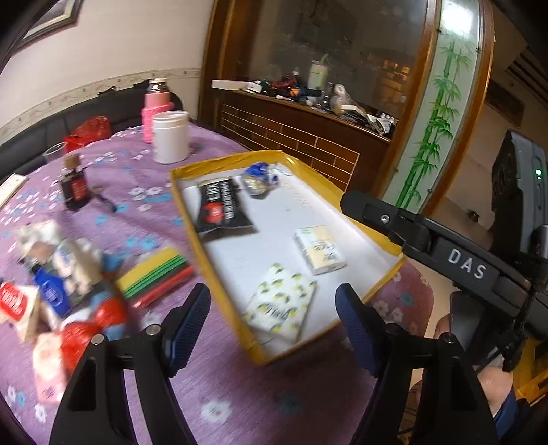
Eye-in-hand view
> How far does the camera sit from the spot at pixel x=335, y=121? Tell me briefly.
It's about 78.7 cm away.
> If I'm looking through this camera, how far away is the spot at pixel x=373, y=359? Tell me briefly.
Close to 6.1 cm.
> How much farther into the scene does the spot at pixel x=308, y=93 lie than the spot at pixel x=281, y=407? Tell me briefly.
Looks like 78.0 cm.
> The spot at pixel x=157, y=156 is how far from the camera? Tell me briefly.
The camera is 39.3 cm from the spot at pixel x=157, y=156.
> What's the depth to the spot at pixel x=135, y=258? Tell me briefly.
The camera is 21.9 cm from the spot at pixel x=135, y=258.
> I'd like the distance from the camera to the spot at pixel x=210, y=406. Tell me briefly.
About 12.5 cm.
